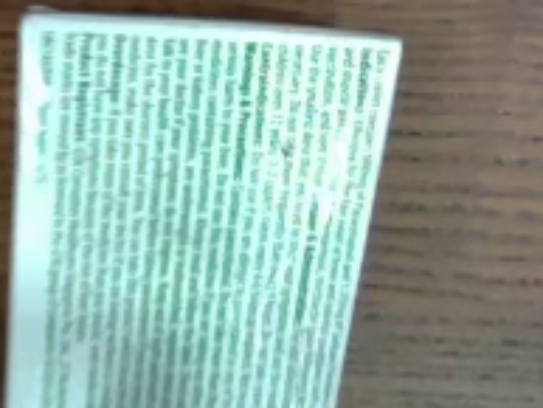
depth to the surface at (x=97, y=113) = 124 mm.
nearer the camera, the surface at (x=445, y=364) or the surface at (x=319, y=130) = The surface at (x=319, y=130).
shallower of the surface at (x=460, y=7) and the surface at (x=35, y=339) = The surface at (x=35, y=339).
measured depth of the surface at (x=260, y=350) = 139 mm.
